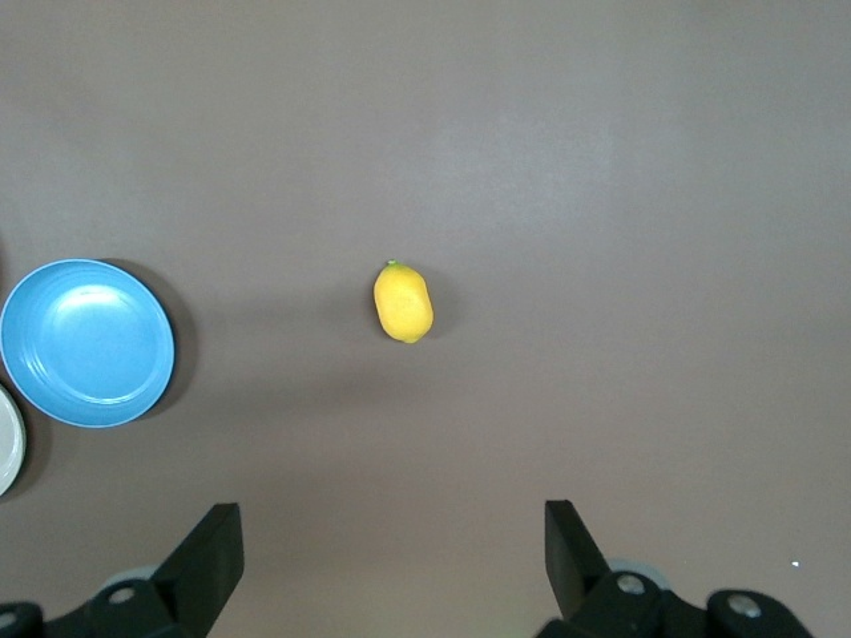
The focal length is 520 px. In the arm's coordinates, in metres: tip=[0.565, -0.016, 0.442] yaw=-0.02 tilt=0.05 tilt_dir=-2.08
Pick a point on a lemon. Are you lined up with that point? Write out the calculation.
Lemon: pixel (406, 315)
Going straight down, the gripper lands at: (423, 317)
Offset right in the picture ~ -0.019 m
Offset up in the picture ~ 0.003 m
Picture right, in the arm's axes = (cos(yaw), sin(yaw)) = (cos(-0.02), sin(-0.02)) = (1.000, -0.020)
Picture up, in the arm's axes = (-sin(yaw), cos(yaw)) = (0.020, 1.000)
Move = offset right * picture right + offset up * picture up = -0.019 * (1.000, -0.020) + 0.003 * (0.020, 1.000) = (-0.019, 0.003) m
Goal = tip + move = (0.565, -0.016) + (-0.019, 0.003) = (0.546, -0.013) m
Distance to move = sqrt((-0.019)**2 + 0.003**2) = 0.019 m
Lined up (within 0.02 m)? 0.019 < 0.02, so yes
